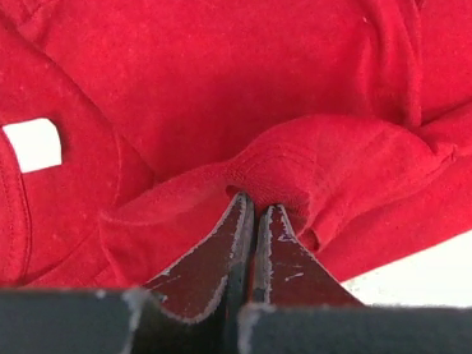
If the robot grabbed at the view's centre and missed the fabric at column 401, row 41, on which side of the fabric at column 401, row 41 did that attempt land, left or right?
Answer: left
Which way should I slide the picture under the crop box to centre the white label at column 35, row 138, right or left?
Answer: right
